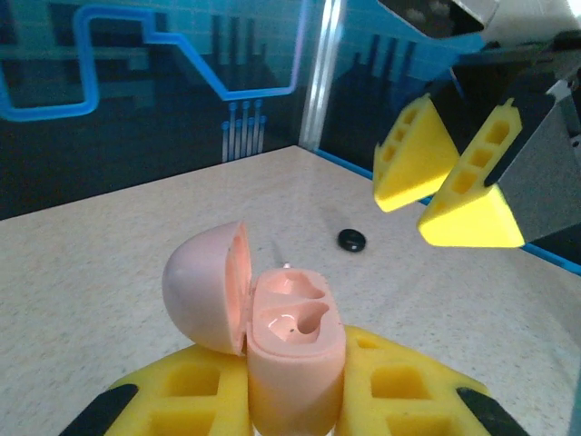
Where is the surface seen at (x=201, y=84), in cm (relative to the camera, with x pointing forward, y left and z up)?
(68.1, 17.1, 25.6)

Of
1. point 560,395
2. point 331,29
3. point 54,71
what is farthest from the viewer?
point 331,29

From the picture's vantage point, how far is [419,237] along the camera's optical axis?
64.4 cm

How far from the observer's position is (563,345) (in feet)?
1.512

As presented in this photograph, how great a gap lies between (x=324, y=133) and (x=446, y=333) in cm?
64.7

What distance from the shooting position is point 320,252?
1.861 ft

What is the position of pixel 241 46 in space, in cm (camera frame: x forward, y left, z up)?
(70.8, 9.9, 34.4)

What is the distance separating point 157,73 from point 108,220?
0.868 ft

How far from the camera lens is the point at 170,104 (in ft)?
2.129

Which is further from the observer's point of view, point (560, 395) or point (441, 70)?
point (441, 70)

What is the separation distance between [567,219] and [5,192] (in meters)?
0.649

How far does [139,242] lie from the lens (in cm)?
52.3

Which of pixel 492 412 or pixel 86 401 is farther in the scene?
pixel 86 401

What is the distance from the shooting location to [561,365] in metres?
0.432

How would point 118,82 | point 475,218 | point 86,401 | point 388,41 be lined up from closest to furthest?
point 475,218 → point 86,401 → point 118,82 → point 388,41

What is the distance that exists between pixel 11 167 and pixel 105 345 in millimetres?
323

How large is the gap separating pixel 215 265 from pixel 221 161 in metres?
0.762

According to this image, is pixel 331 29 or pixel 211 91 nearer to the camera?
pixel 211 91

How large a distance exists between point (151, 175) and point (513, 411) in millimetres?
659

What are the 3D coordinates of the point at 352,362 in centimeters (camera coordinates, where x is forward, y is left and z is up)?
(6.7, -1.2, -2.8)

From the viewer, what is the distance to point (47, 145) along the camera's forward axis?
528mm

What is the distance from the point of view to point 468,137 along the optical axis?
0.204 meters

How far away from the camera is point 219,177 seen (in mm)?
739
